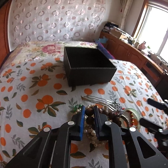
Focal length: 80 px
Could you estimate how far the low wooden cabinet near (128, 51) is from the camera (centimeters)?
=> 126.3 centimeters
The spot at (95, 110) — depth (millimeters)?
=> 97 millimeters
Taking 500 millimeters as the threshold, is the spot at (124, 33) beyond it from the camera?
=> yes
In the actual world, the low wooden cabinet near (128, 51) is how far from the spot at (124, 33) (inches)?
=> 18.4 inches
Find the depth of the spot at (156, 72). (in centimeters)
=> 87.0 centimeters
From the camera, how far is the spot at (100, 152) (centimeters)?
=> 10.4 centimeters
